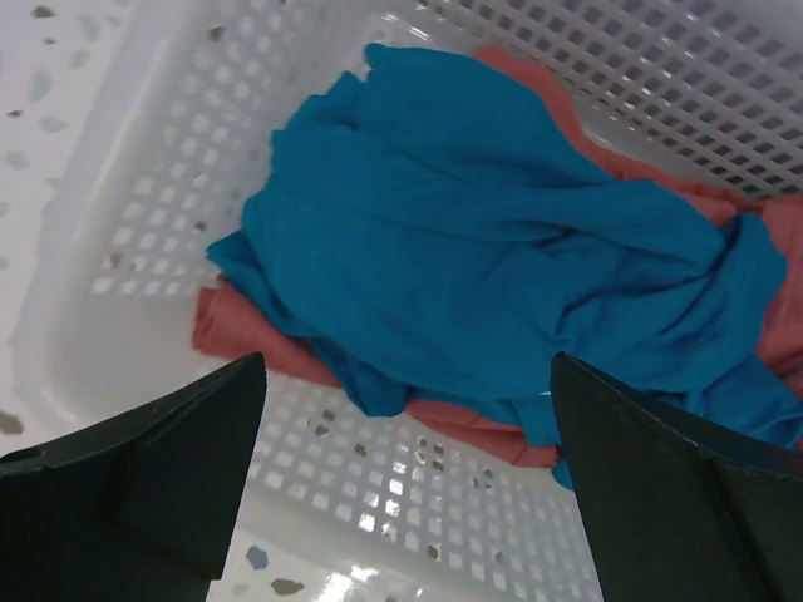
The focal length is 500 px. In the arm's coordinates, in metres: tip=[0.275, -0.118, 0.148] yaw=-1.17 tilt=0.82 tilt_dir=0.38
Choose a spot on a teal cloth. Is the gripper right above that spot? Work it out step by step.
Teal cloth: at (430, 235)
Spot straight below the gripper: (406, 338)
Error right in the image ≈ 0.011 m
Error up in the image ≈ 0.045 m
Image right, in the arm's axes = (cos(yaw), sin(yaw)) = (cos(-1.17), sin(-1.17)) = (0.390, -0.921)
Image up, in the arm's axes = (-sin(yaw), cos(yaw)) = (0.921, 0.390)
Move = error right * image right + error up * image up = 0.011 * (0.390, -0.921) + 0.045 * (0.921, 0.390) = (0.046, 0.007) m
New position = tip + move = (0.275, -0.118) + (0.046, 0.007) = (0.321, -0.111) m
Distance to move = sqrt(0.046^2 + 0.007^2) = 0.047 m
Lined up (within 0.02 m)? 0.047 >= 0.02, so no
